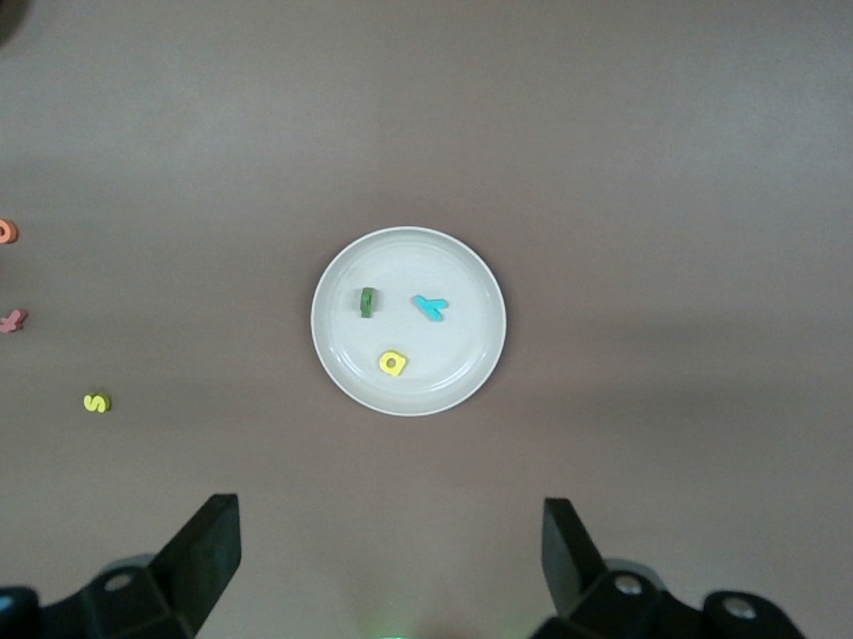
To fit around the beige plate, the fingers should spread 198 mm.
